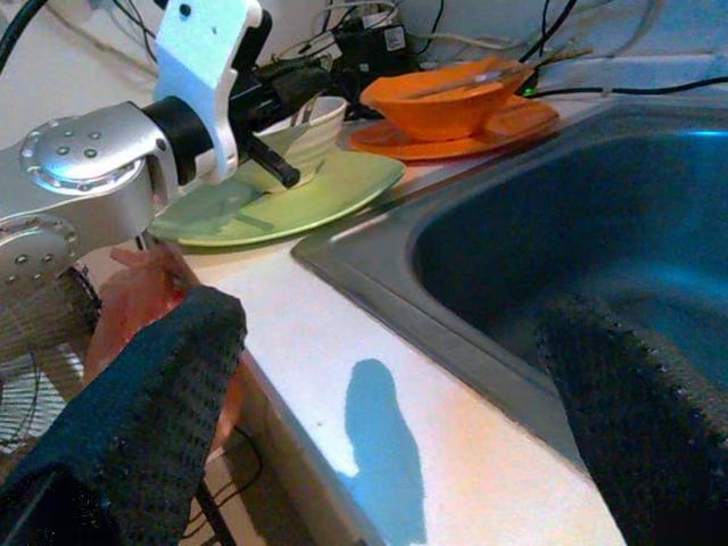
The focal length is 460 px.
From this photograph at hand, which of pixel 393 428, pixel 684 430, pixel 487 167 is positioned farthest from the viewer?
pixel 487 167

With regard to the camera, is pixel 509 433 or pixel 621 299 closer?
pixel 509 433

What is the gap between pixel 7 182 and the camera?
20.4cm

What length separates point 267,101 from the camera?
310mm

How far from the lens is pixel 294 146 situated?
41.4 centimetres

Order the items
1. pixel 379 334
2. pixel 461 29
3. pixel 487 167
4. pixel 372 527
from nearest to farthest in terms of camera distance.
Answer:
1. pixel 372 527
2. pixel 379 334
3. pixel 487 167
4. pixel 461 29

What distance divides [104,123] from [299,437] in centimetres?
18.1

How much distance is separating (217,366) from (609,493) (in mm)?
73

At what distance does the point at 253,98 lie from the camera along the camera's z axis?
0.298m

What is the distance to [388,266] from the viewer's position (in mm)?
300

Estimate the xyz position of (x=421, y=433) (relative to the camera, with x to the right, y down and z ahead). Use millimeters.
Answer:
(23, 66, 181)

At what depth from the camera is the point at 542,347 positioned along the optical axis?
0.100 metres

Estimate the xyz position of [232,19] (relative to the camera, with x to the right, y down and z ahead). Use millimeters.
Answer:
(-66, -126, 230)

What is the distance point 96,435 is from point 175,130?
0.742 ft

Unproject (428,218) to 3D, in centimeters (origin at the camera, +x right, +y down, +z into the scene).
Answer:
(5.1, -3.8, 36.0)

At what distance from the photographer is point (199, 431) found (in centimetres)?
7.8

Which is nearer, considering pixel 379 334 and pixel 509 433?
pixel 509 433

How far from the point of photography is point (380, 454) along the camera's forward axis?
0.584 ft

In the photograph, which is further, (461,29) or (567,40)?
(461,29)

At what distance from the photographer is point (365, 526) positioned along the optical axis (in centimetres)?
15.8

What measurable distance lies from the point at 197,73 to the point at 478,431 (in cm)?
22.4

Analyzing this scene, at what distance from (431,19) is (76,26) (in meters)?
0.586

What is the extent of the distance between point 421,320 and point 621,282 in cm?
33.6
